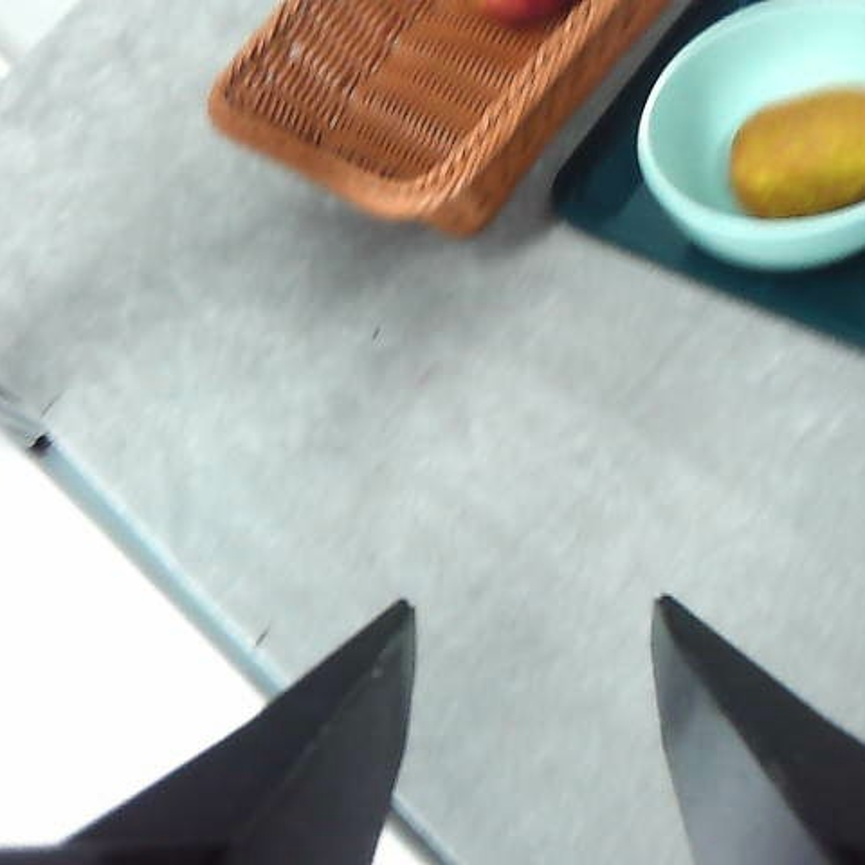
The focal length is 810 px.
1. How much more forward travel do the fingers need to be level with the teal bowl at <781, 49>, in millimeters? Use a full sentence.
The along-axis distance from the fingertips to the teal bowl at <781, 49> works out to 285 mm.
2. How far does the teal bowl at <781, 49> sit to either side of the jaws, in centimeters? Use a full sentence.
The left/right displacement of the teal bowl at <781, 49> relative to the tool tip is 10.9 cm to the right.
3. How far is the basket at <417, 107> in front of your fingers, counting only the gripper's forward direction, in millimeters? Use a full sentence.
To be level with the basket at <417, 107>, the gripper must still advance 394 mm.
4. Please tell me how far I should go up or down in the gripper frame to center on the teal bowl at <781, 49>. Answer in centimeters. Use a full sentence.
The up/down move of the end effector in its own frame that lines it up with the teal bowl at <781, 49> is 9.8 cm up.
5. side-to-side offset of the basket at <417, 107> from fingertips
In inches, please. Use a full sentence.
Laterally, the basket at <417, 107> lies away from the gripper tips by 2.5 in to the left.
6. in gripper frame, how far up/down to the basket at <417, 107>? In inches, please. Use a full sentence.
The TCP, moving up or down in the end effector's frame to center on the basket at <417, 107>, needs to go 3.0 in up.
